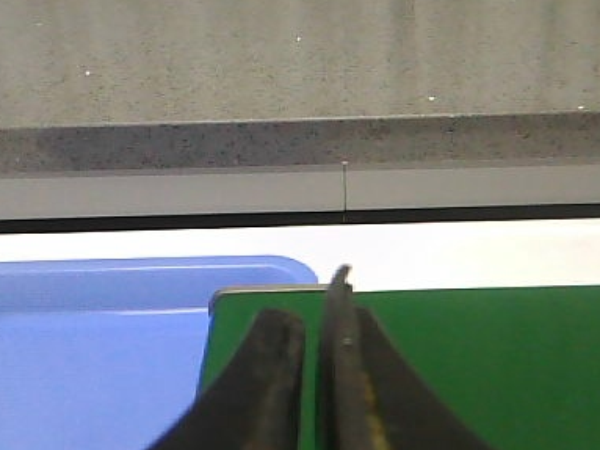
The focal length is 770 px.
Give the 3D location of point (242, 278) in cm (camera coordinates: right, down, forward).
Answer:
(-3.9, 3.6, 52.3)

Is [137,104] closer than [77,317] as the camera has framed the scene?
No

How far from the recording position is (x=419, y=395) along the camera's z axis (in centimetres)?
8.7

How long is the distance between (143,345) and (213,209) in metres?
0.154

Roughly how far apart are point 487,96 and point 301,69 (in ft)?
0.550

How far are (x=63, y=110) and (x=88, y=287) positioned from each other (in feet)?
0.528

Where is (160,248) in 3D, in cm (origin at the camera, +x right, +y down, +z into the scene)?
(-10.9, 1.8, 60.5)

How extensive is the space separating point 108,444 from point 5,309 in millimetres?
151

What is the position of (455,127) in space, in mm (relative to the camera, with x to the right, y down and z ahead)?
(118, -74, 578)

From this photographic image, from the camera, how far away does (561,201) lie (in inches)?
24.12

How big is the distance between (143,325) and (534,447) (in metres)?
0.280

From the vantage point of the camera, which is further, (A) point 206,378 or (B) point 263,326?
(A) point 206,378

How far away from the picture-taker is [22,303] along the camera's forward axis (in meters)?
0.536

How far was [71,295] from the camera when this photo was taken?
53.3cm

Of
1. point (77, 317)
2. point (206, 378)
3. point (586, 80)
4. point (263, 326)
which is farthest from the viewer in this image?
point (586, 80)

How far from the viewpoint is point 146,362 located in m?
0.492

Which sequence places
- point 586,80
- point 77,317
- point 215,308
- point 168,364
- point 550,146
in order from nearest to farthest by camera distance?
point 215,308 → point 168,364 → point 77,317 → point 550,146 → point 586,80

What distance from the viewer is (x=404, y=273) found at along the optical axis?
22.10 inches

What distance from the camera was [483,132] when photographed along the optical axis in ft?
1.904

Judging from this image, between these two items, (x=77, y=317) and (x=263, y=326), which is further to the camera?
(x=77, y=317)

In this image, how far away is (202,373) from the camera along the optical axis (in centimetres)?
38.7

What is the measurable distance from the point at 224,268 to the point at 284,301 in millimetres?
107

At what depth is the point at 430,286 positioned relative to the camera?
54.7 cm
